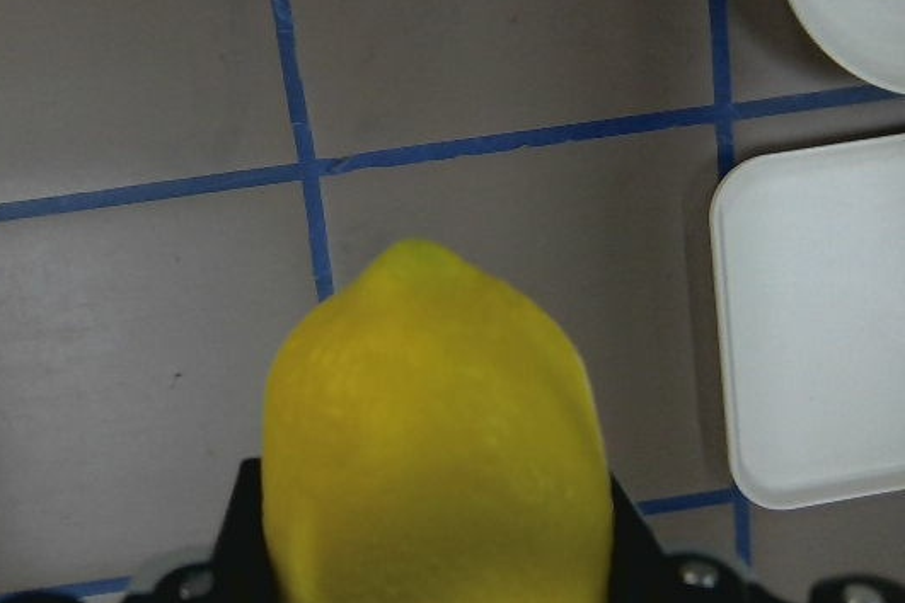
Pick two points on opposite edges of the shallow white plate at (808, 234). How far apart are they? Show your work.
True span ≈ 22.1 cm
Edge pixels: (807, 150), (807, 505)
Apparent span = 505 − 150 = 355 px
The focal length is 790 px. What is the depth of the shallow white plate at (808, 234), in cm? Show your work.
Depth = focal length × true span / apparent span = 790 × 22.1 / 355 = 49.2 cm
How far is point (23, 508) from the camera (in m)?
0.476
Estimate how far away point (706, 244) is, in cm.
46.0
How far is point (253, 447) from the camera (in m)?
0.474
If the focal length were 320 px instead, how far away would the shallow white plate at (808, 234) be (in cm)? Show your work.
Depth = focal length × true span / apparent span = 320 × 22.1 / 355 = 19.9 cm
